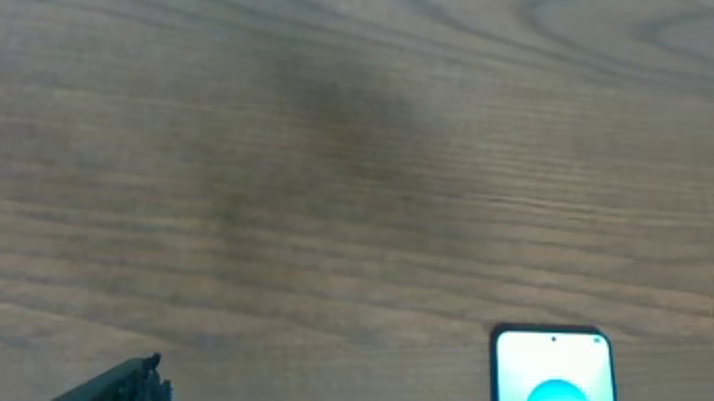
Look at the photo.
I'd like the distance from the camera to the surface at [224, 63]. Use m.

about 0.406 m

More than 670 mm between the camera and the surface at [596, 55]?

nope

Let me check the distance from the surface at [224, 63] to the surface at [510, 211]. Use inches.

about 7.9 in

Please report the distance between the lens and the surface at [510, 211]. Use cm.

about 40.1 cm

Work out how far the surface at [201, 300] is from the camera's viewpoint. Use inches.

about 13.8 in

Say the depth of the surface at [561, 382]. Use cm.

about 35.7 cm

